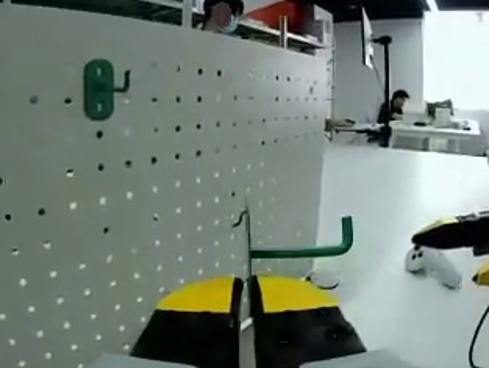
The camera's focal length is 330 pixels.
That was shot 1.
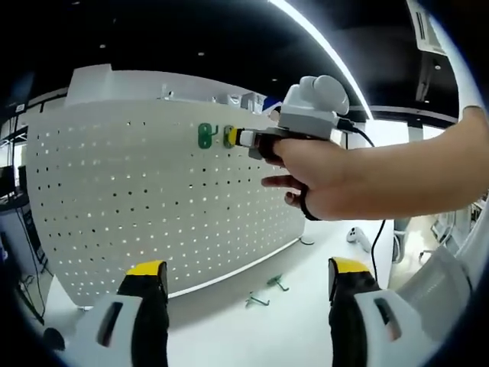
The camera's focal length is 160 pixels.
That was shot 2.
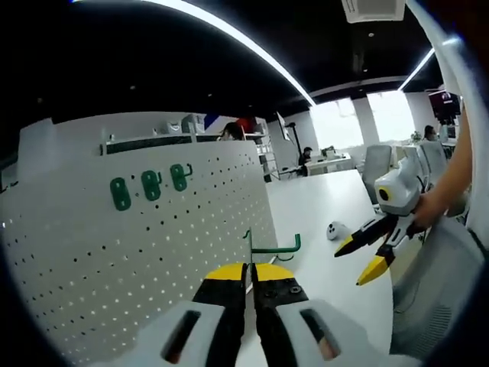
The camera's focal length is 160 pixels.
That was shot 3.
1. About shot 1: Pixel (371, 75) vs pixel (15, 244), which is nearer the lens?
pixel (15, 244)
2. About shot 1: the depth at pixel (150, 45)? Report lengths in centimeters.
24.4
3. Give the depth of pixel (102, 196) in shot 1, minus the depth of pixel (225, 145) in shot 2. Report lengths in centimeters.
-4.6
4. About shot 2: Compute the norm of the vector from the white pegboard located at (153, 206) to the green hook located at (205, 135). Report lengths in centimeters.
14.5
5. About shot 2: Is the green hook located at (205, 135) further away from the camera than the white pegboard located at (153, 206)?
Yes.
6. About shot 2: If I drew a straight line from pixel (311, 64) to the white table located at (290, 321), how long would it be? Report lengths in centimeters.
351.4
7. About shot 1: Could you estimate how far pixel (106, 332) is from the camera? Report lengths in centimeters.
26.5
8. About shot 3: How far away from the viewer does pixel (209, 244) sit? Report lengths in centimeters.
28.6
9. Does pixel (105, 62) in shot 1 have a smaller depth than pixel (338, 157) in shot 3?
Yes.
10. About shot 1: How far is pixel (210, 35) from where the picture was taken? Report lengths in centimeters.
29.2
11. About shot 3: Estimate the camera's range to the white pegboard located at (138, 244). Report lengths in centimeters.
18.0
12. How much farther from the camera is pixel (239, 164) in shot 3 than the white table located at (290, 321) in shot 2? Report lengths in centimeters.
17.2
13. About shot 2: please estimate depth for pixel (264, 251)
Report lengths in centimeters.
42.3
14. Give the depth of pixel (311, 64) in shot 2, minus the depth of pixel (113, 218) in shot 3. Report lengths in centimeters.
210.7
